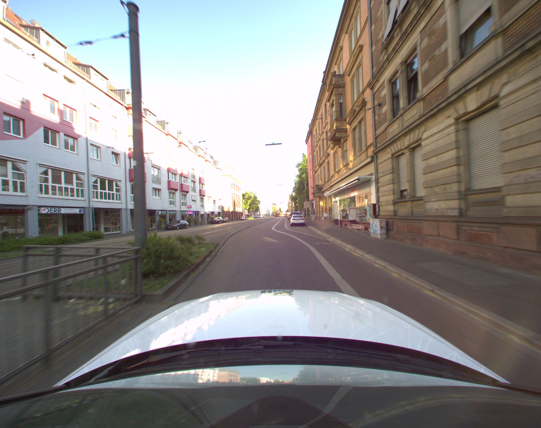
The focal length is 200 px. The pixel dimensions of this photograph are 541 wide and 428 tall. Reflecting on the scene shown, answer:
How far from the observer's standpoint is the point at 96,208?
20948mm

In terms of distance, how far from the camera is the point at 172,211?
1469 inches

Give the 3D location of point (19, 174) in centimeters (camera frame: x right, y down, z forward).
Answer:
(-1888, -282, 1501)

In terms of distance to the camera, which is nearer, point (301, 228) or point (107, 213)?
point (301, 228)

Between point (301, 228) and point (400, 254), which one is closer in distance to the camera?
point (400, 254)

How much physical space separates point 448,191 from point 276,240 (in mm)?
8342

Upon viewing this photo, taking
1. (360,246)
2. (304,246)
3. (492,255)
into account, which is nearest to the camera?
(492,255)

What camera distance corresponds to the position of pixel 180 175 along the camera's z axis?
37.6 m

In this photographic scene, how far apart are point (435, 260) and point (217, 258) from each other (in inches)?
267

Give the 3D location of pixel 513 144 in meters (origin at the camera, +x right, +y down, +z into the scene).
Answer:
(5.45, -1.53, 4.60)

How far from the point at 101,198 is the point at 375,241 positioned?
2619 cm

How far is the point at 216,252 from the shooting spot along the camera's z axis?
8266 mm

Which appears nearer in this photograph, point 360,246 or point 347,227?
point 360,246

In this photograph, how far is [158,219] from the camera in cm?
3599

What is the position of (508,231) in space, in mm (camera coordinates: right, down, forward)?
(5494, 429, 4753)

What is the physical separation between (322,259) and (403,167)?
6284mm

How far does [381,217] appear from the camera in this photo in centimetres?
1097

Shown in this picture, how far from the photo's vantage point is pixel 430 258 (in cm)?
604

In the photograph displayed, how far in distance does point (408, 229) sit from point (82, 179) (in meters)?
27.0

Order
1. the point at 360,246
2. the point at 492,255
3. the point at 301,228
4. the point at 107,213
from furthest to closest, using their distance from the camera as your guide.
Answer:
1. the point at 107,213
2. the point at 301,228
3. the point at 360,246
4. the point at 492,255

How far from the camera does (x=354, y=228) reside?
50.8ft

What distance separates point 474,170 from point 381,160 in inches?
206

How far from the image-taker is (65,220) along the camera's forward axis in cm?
2338
